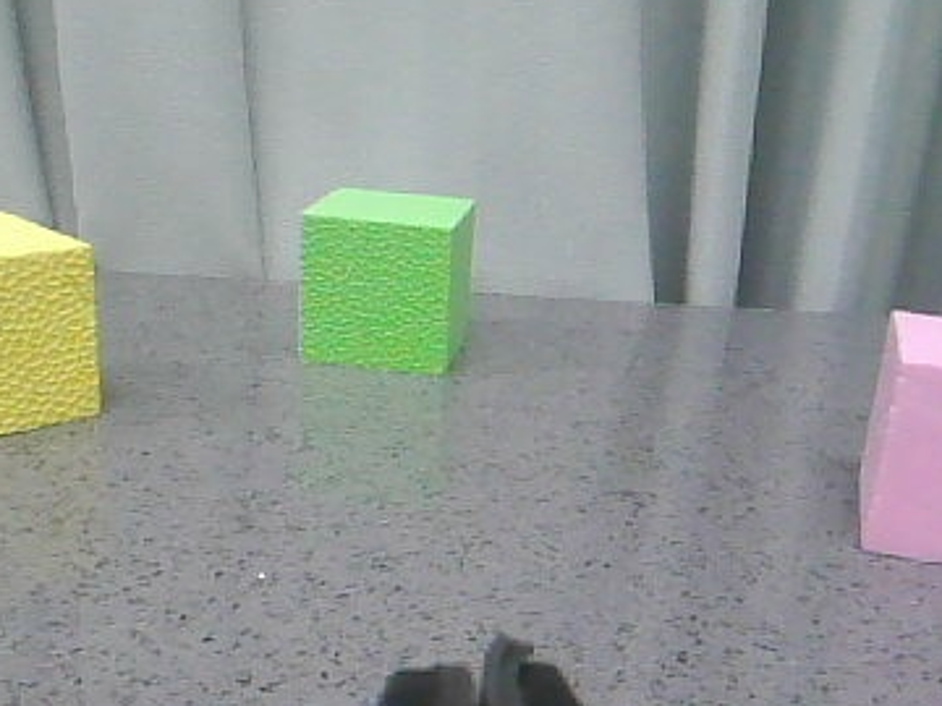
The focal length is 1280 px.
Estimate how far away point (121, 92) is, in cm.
60.0
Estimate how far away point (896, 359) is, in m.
0.370
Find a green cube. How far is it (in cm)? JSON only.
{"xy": [385, 254], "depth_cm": 49.7}
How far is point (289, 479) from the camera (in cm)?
40.5
